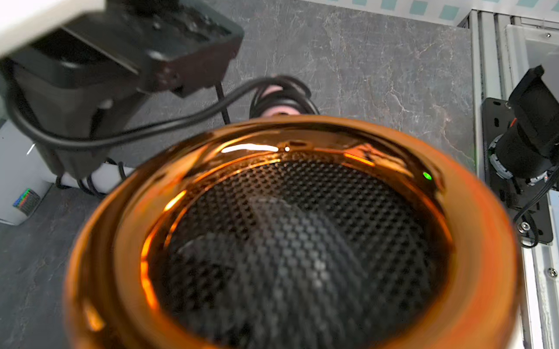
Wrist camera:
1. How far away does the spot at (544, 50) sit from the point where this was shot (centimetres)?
45.9 centimetres
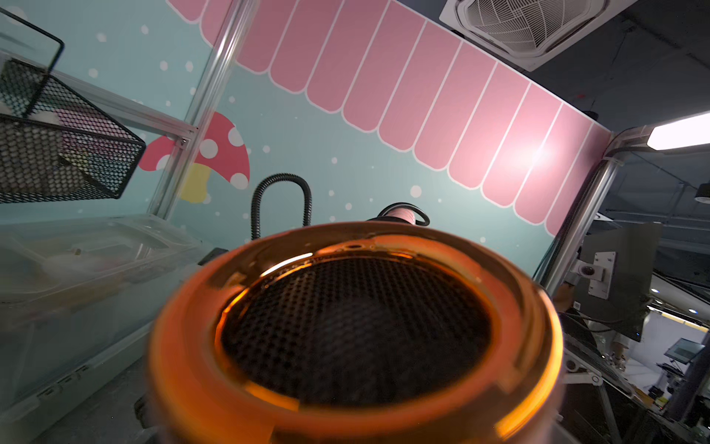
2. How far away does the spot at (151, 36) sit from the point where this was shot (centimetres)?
45.7 centimetres
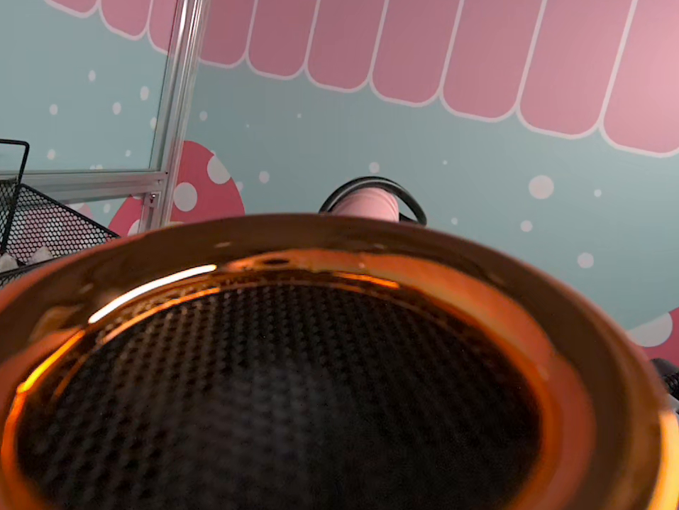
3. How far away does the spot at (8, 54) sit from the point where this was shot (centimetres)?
46.3 centimetres
